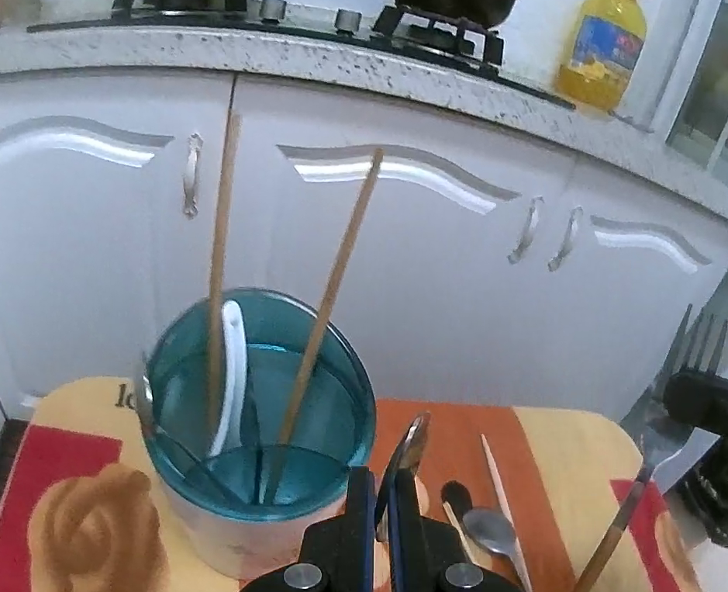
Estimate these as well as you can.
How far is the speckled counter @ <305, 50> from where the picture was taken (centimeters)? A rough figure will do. 46
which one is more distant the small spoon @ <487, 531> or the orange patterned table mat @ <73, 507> small spoon
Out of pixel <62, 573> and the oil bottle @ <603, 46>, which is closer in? pixel <62, 573>
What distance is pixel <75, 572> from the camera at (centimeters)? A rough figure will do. 23
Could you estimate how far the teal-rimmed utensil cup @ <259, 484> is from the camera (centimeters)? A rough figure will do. 24
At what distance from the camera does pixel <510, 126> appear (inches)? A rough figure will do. 22
